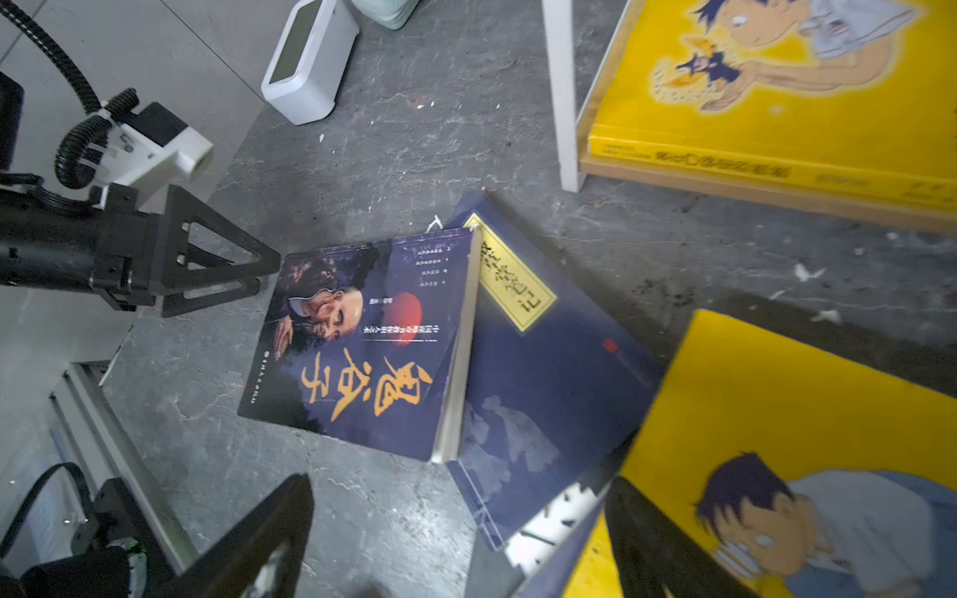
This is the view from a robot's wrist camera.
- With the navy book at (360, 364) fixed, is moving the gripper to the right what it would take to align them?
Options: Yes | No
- No
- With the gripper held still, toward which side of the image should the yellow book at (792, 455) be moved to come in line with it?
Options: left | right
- left
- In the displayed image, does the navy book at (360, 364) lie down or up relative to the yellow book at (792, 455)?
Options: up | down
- up
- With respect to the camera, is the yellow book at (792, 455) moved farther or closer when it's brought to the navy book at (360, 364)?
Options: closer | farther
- farther
